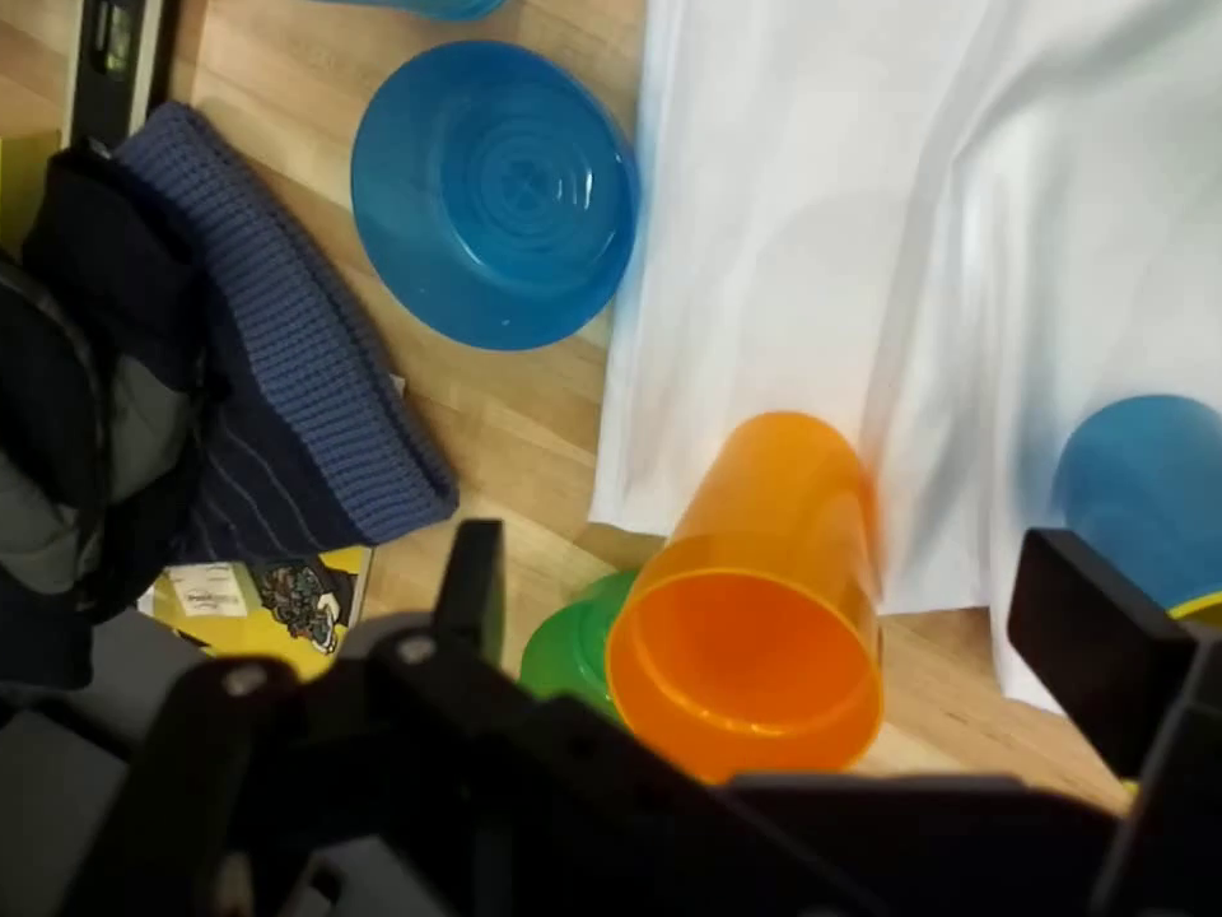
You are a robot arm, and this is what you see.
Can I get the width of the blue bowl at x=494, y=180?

Looks like 119 mm.

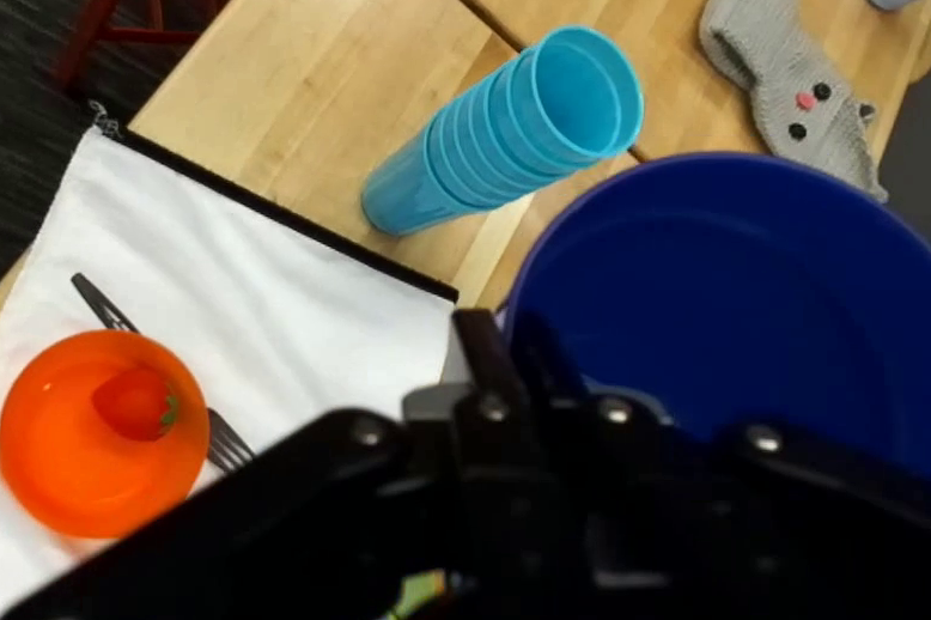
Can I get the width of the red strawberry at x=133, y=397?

Looks like 40 mm.

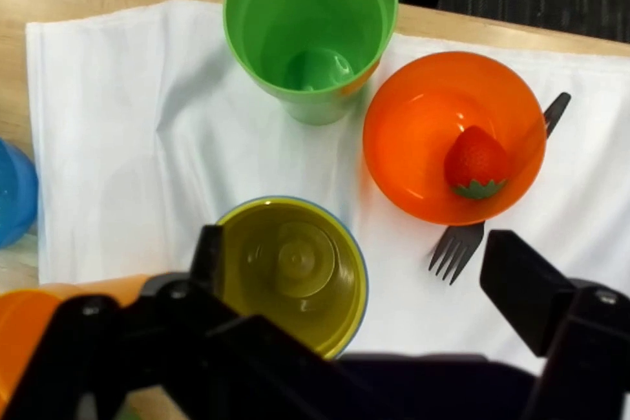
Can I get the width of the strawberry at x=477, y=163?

Looks like 43 mm.

